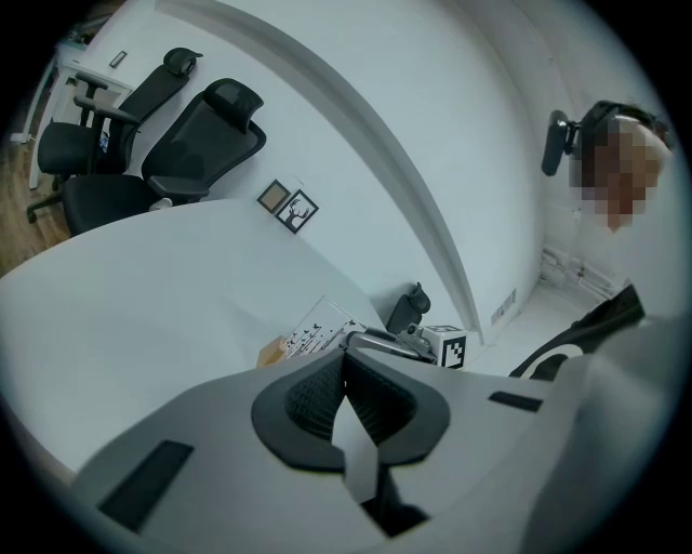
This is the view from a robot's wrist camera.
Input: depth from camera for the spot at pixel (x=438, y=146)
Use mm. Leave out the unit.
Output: 683
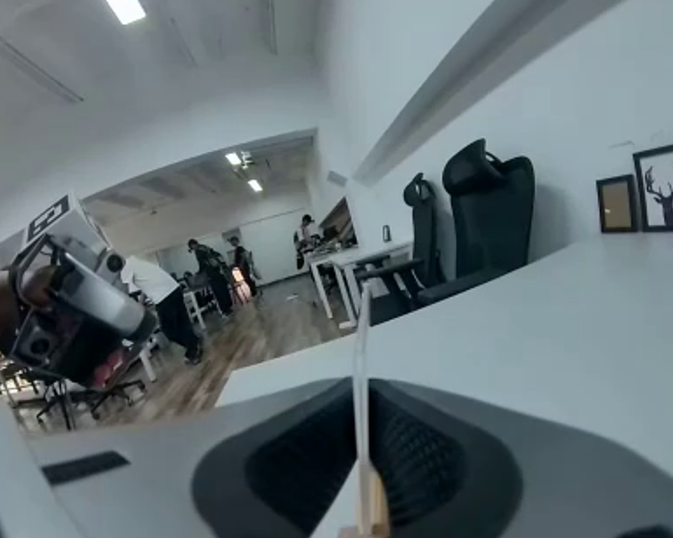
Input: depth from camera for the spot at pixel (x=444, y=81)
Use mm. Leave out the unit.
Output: 892
